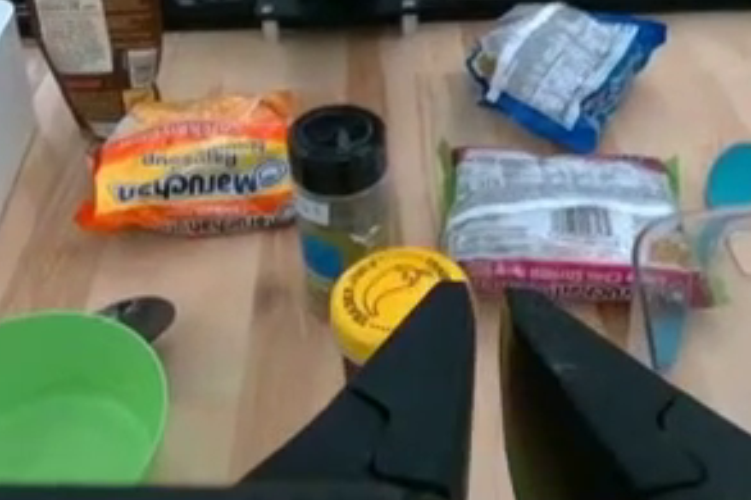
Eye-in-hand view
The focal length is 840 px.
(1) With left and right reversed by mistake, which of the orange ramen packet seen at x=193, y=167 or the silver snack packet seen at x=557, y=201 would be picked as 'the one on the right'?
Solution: the orange ramen packet
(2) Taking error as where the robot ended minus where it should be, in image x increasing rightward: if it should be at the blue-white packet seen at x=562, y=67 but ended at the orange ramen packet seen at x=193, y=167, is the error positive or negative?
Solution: negative
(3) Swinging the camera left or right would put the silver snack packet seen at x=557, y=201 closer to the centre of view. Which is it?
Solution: right
